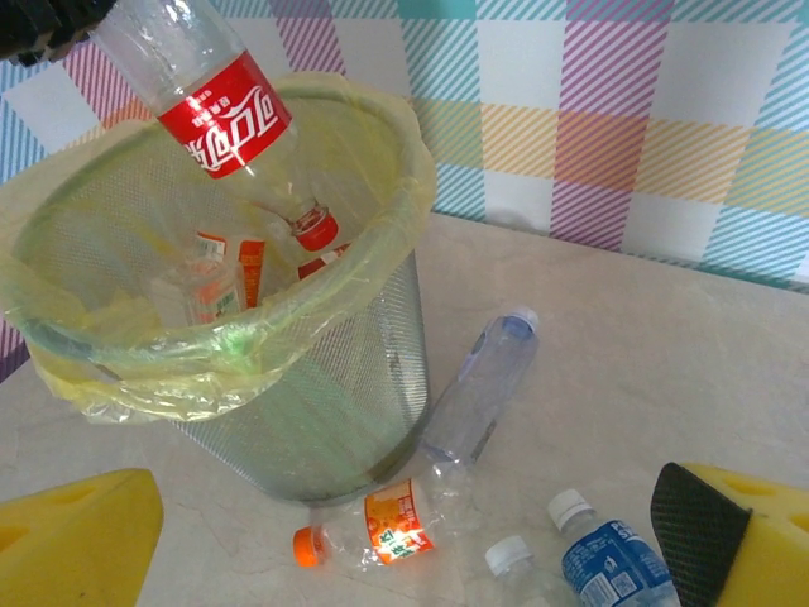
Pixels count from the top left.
If you guide a person sharing the camera's view toward the larger bottle near <183, 60> by clock directions, with 12 straight ahead, is it closer to 9 o'clock or 3 o'clock? Format: JSON
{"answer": "9 o'clock"}
Scrolling through this picture from its lower end, which of the orange label near <397, 534> or the larger bottle near <183, 60> do you come across first? Format: JSON
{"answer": "the orange label"}
For a viewer looking at a mirror reflection of this photo, which item sits on the left-hand side, the orange label near <397, 534> or the larger bottle near <183, 60>? Format: JSON
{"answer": "the orange label"}
Scanning the photo from left to right, which object comes up first: the red label near <234, 116> or the orange label near <397, 534>? Format: JSON
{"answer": "the red label"}
